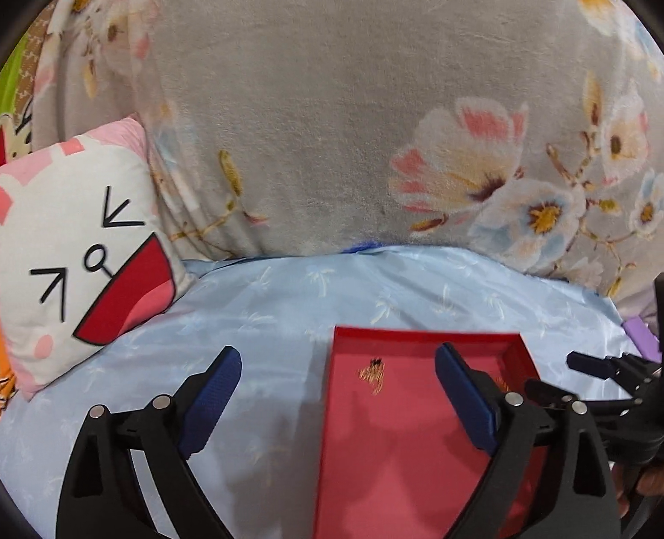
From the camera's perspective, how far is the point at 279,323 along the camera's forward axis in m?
0.317

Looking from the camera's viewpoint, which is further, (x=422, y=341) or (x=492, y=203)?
(x=492, y=203)

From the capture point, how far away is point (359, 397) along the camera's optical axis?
25.3 cm

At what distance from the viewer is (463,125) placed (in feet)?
0.810

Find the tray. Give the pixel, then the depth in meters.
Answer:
(421, 334), 0.275 meters

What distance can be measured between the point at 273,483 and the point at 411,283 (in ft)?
0.987

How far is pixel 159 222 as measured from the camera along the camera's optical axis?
1.112 ft

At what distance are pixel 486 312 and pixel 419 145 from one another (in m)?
0.242

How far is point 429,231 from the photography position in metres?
0.368

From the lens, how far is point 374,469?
0.187m

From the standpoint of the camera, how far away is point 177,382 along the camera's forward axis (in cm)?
24.1

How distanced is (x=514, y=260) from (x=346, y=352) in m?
0.323

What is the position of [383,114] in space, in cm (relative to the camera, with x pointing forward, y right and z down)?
(25.9, 5.8, -17.8)

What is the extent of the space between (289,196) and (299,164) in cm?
5.0

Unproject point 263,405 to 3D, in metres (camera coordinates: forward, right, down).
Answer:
(0.239, -0.072, 0.140)

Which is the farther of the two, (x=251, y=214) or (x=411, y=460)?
(x=251, y=214)

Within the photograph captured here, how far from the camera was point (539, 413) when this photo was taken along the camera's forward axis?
53mm

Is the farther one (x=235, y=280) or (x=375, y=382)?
(x=235, y=280)
